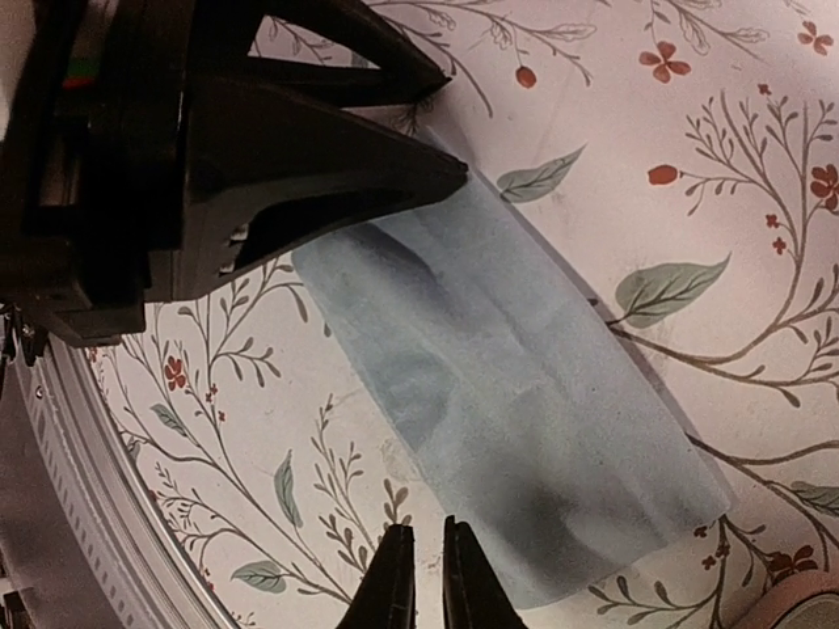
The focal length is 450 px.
Left/right offset of the light blue cloth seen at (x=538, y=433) with respect to the end effector? Give it in centimetres. Just the number. Positive means right.
+2.9
How far away along the pointing direction is the light blue cloth from the gripper fingertips? Give it in centimetres. Just the number.
2.3
